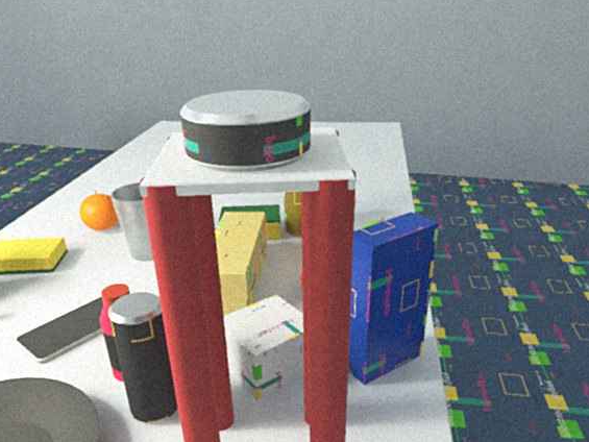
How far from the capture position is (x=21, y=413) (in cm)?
53.1

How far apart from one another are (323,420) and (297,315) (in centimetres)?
21.1

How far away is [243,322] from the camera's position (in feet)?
1.910

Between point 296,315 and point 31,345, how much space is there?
339 millimetres

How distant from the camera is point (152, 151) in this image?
4.660ft

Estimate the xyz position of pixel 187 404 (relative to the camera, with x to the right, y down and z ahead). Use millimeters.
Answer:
(-80, 137, 377)

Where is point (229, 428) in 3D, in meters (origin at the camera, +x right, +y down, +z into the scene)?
(-0.067, 0.213, 0.518)

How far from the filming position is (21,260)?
0.807 metres

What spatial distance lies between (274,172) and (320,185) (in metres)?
0.031

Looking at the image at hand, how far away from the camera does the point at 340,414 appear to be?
15.30 inches

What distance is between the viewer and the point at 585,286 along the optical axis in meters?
2.169

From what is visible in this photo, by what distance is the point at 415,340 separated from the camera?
1.971 feet

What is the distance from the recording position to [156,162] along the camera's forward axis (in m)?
0.347

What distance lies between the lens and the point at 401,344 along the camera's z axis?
23.14 inches

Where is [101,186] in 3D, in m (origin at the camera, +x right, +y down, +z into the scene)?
(-0.442, -0.080, 1.183)

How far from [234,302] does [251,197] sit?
1.452 feet
